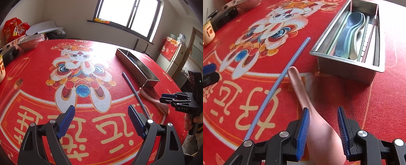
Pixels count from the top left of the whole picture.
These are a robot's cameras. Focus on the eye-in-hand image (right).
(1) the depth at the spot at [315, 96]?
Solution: It's roughly 6.4in from the lens.
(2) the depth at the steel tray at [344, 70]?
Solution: It's roughly 6.1in from the lens.
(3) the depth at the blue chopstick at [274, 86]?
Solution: It's roughly 7.1in from the lens.
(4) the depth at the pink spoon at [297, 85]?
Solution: It's roughly 6.7in from the lens.
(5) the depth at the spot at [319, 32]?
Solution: It's roughly 9.9in from the lens.
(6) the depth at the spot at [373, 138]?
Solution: It's roughly 2.5in from the lens.
